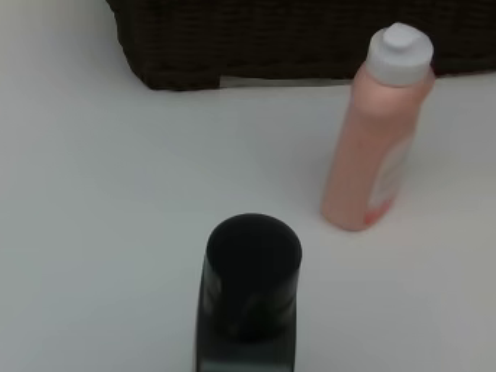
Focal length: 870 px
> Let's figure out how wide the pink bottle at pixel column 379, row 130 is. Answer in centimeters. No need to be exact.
3
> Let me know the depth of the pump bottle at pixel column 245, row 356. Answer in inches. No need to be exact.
12
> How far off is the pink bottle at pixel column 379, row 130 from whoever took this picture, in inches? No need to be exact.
16
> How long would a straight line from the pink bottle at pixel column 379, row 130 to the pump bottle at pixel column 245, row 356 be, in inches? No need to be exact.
6
